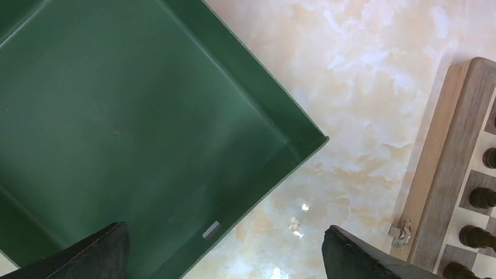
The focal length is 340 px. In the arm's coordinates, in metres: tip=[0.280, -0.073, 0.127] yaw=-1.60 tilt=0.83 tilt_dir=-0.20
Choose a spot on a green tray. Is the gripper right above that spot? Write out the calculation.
Green tray: pixel (101, 103)
Going straight down, the gripper lands at: (200, 207)
Gap right in the picture ≈ -0.070 m
Gap up in the picture ≈ 0.077 m
Picture right, in the arm's axes = (cos(yaw), sin(yaw)) = (cos(-1.60), sin(-1.60)) = (-0.029, -1.000)
Picture up, in the arm's axes = (-sin(yaw), cos(yaw)) = (1.000, -0.029)
Move = gap right × picture right + gap up × picture up = -0.070 × (-0.029, -1.000) + 0.077 × (1.000, -0.029) = (0.079, 0.068) m
New position = tip + move = (0.280, -0.073) + (0.079, 0.068) = (0.359, -0.005) m
Length of the move = √(0.079² + 0.068²) = 0.104 m
Lined up (within 0.02 m)? 0.104 ≥ 0.02, so no
